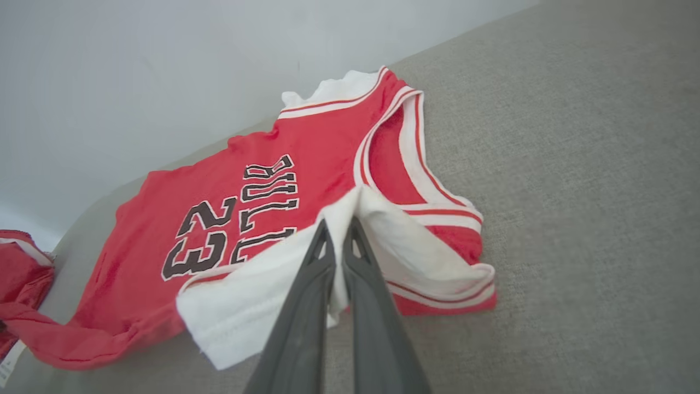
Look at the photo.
How much is the distance from the surface at x=169, y=273 to the surface at x=249, y=172?
Answer:
Around 13.0cm.
Which is nearest the camera out of the surface at x=91, y=192 and the surface at x=496, y=155?
Answer:
The surface at x=496, y=155.
Give the depth of the surface at x=169, y=273 relative to the camera.
Answer:
Around 25.7cm.
Estimate the camera's range to the surface at x=636, y=357.
Answer:
Around 11.1cm.
Measure the straight-line distance from the surface at x=293, y=24 to the surface at x=496, y=155.
Answer:
Around 43.5cm.
